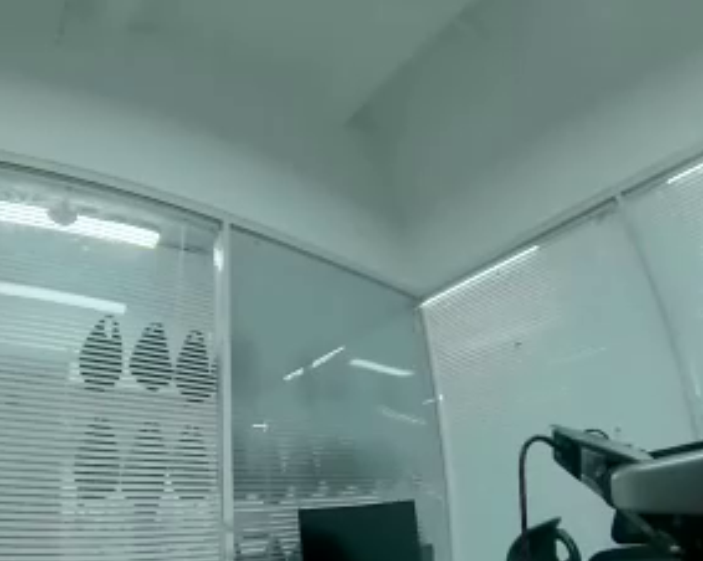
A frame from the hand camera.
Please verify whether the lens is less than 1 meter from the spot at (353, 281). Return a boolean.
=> false
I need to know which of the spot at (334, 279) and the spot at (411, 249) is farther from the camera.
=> spot at (411, 249)
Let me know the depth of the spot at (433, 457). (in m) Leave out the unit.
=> 1.79
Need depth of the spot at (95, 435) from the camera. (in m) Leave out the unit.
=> 0.83
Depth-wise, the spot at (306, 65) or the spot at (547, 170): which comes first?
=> spot at (547, 170)
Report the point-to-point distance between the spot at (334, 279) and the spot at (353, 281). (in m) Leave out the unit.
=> 0.13
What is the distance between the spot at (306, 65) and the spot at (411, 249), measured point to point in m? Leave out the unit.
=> 1.31
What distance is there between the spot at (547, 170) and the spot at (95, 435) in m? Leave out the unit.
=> 2.34
